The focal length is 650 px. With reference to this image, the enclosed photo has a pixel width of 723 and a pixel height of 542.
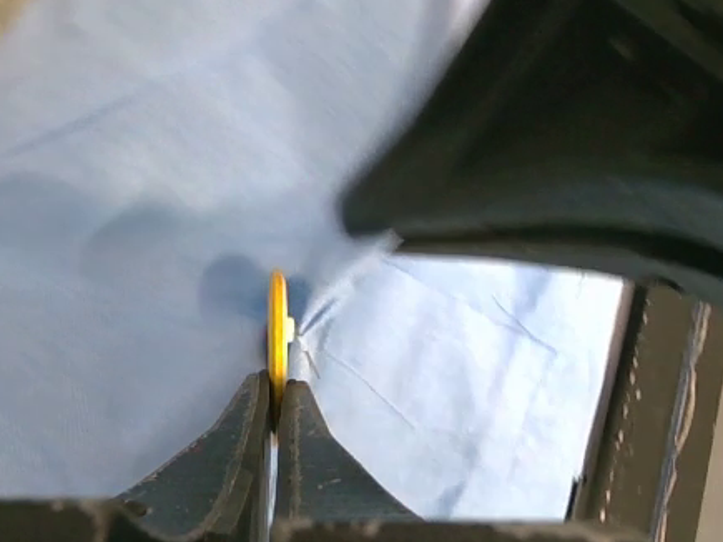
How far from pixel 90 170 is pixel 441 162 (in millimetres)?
113

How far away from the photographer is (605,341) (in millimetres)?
389

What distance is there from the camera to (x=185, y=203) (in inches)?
8.72

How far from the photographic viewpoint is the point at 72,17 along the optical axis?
211mm

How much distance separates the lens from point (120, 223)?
8.14 inches

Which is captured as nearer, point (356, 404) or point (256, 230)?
point (256, 230)

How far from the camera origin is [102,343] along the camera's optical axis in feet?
0.656

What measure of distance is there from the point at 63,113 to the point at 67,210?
3.1cm

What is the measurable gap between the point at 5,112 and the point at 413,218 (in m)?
0.131

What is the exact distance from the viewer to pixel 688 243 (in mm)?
121

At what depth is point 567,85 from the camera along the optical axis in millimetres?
138

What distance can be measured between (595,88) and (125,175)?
0.143 m

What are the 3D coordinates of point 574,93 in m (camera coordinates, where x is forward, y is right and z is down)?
(0.136, 0.042, -0.035)

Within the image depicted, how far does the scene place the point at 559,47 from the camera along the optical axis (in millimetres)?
140

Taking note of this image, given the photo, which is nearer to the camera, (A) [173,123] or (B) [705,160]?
(B) [705,160]

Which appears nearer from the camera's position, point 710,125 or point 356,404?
point 710,125

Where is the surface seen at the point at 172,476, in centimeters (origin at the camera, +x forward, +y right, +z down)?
(8.5, -2.6, 2.8)

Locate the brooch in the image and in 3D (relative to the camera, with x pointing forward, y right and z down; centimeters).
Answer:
(278, 321), at (15.2, -2.0, 1.2)
